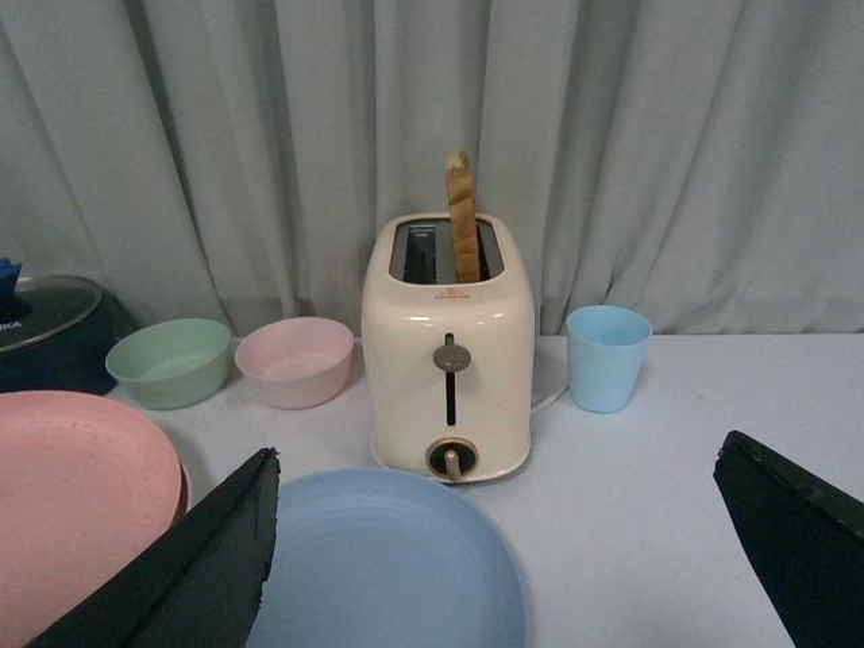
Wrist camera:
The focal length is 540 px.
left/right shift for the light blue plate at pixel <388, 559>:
4.0 centimeters to the left
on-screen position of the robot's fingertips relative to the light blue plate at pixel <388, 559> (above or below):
above
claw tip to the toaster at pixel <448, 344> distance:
25.9 centimeters
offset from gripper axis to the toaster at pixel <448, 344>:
0.2 centimeters to the right; 11.8 centimeters down
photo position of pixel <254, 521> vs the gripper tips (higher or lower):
lower
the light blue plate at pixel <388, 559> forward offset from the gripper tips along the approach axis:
17.0 centimeters
